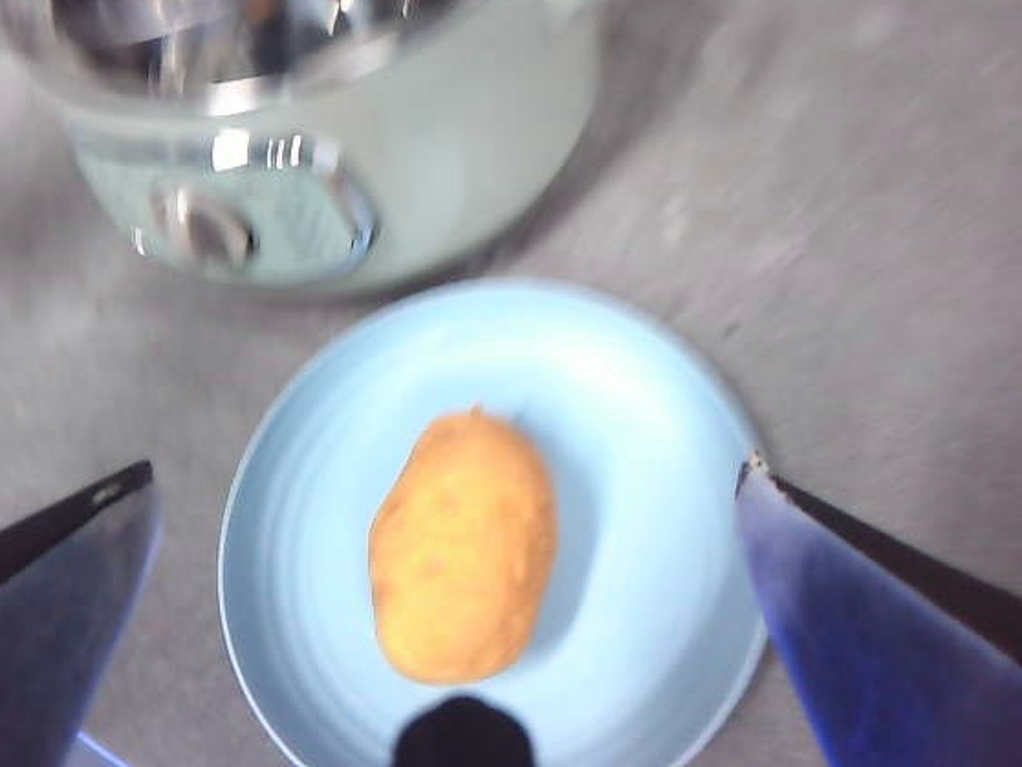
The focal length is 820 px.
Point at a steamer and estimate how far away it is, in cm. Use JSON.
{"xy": [402, 163], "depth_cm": 31.1}
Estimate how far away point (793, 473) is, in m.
0.316
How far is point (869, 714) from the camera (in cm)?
7.8
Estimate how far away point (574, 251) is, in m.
0.388
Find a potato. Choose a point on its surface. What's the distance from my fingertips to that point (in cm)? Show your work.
Where the fingertips would meet: pixel (449, 484), depth: about 13.4 cm
Potato: pixel (464, 568), depth: about 26.6 cm
Forward = object depth - fingertip depth = 26.6 - 13.4 = 13.2 cm
Right of the fingertips: about 0.5 cm
Down from the fingertips: about 5.3 cm
Total distance = sqrt(forward^2 + right^2 + down^2) = sqrt(13.2^2 + 0.5^2 + 5.3^2) = 14.2 cm
